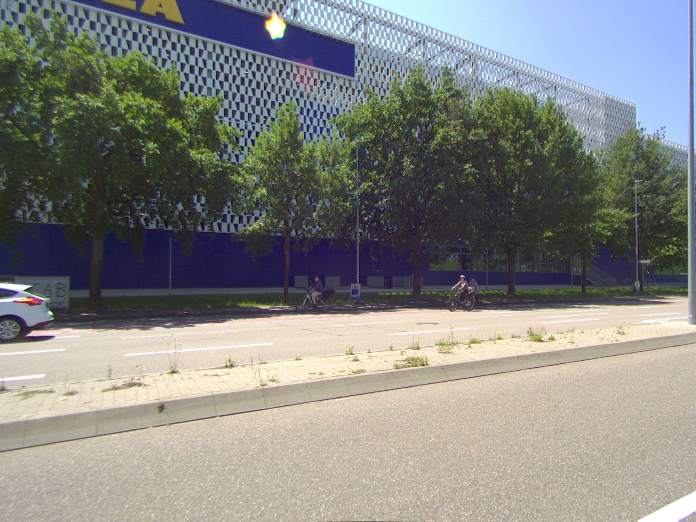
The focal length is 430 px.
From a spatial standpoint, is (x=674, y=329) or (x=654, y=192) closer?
(x=674, y=329)

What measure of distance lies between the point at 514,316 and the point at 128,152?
65.2 ft

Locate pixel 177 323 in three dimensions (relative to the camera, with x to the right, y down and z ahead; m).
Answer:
(-5.63, 2.01, 14.50)

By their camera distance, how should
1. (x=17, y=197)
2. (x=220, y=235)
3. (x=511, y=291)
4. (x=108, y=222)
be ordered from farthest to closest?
1. (x=220, y=235)
2. (x=511, y=291)
3. (x=17, y=197)
4. (x=108, y=222)

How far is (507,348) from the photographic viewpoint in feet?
22.3

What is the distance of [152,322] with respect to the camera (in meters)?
15.4

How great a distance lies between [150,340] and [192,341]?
1.07 meters

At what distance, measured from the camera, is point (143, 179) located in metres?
19.9

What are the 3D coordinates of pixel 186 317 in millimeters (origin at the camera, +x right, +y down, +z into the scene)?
(-6439, 2173, 17497)

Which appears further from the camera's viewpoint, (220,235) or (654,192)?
(654,192)

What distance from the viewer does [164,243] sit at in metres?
36.4

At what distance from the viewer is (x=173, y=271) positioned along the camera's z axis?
36672 mm

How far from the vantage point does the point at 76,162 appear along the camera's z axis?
17.1 meters

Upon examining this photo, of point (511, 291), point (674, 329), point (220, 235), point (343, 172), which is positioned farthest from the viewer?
point (220, 235)

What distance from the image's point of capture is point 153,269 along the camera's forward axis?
3599 centimetres

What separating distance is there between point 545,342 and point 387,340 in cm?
316

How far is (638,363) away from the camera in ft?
21.4

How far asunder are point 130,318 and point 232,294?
11555mm

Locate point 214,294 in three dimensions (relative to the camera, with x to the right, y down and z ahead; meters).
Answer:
(-8.72, 2.10, 28.51)

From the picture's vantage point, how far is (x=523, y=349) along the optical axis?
6.71 m

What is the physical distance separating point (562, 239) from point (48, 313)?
3601cm

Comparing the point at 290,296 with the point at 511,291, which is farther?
the point at 511,291

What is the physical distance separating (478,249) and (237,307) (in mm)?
26570
